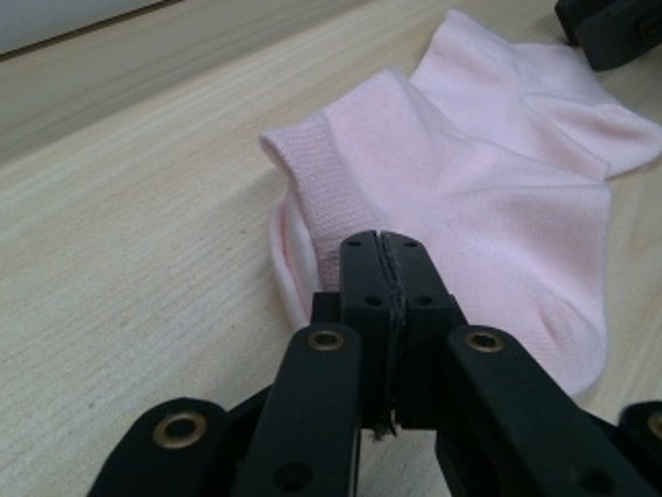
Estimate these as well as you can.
The distance from the camera to the sock at pixel <478, 177> is 13.1 centimetres.
Relative to the camera, pixel <1, 394> sits at a depth of 9.5 centimetres.
The real-world distance between the sock at pixel <478, 177> and pixel <574, 59> is approximately 11.8 centimetres.
The range from the camera to pixel <574, 59> is 20.2 centimetres.
